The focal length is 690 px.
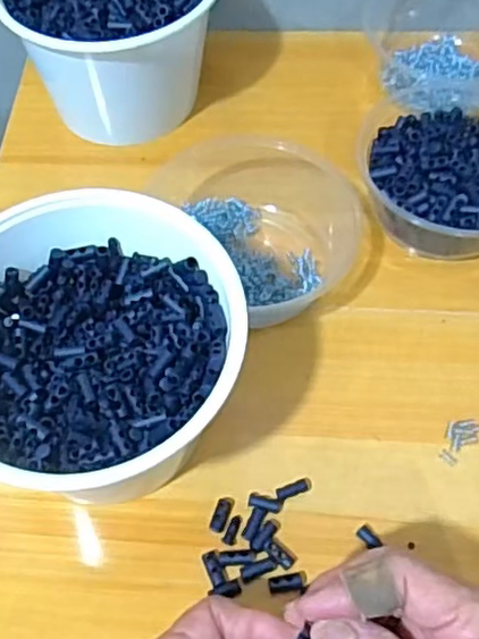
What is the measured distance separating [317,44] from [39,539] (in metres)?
0.478

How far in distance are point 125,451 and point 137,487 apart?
3.15 inches

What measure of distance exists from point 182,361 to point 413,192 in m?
0.207

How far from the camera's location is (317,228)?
0.512m

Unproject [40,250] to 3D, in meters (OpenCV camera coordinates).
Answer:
(-0.119, -0.041, 0.403)

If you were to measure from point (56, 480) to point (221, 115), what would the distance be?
0.379 metres

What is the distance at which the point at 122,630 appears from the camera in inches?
14.80

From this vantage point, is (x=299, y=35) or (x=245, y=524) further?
(x=299, y=35)

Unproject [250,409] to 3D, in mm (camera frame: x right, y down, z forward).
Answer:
(6, 57, 444)

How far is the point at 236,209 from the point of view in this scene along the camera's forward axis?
51.3cm

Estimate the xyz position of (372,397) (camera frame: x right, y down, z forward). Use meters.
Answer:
(0.084, 0.050, 0.449)

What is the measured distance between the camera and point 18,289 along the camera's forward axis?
398mm

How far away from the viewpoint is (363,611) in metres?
0.306

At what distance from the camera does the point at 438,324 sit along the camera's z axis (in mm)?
478

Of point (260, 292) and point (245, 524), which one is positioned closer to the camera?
point (245, 524)

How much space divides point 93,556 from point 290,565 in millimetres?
112

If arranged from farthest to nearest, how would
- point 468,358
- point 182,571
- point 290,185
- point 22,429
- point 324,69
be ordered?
point 324,69
point 290,185
point 468,358
point 182,571
point 22,429

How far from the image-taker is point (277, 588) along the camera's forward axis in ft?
1.263

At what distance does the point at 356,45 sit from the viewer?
0.621 metres

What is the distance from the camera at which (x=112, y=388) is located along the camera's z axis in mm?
363

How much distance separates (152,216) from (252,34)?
32.3 cm

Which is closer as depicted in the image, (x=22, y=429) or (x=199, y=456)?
(x=22, y=429)

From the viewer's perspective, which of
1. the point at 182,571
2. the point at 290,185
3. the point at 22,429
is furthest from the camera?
the point at 290,185
